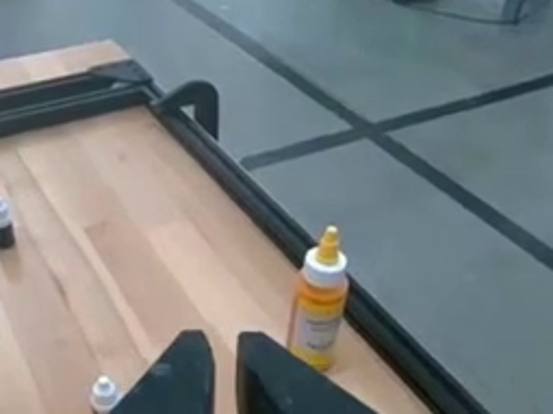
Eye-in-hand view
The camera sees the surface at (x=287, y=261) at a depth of 62 centimetres.
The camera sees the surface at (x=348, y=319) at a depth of 57 centimetres.
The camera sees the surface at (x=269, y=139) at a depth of 245 centimetres.
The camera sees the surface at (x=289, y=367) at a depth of 9 centimetres.
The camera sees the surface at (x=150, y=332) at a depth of 53 centimetres.
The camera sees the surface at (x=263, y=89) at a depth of 276 centimetres.
